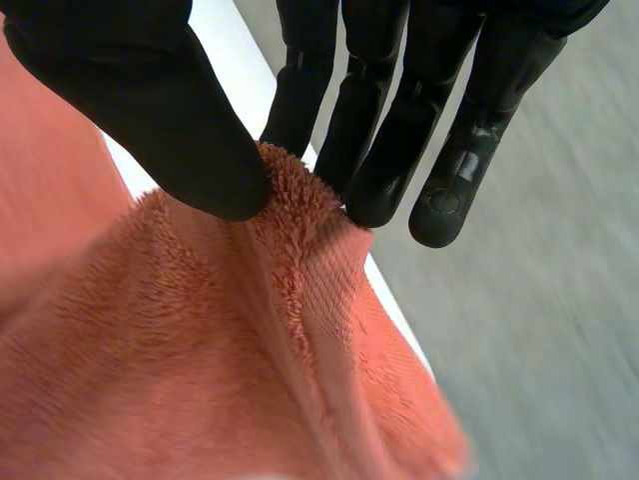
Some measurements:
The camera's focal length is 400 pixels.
camera-to-spot at (615, 16) distance = 0.459 m
camera depth of the spot at (626, 354) = 0.500 m
the spot at (603, 215) vs the spot at (435, 377) farther = The spot at (435, 377)
depth reading for the spot at (512, 449) = 0.575 m
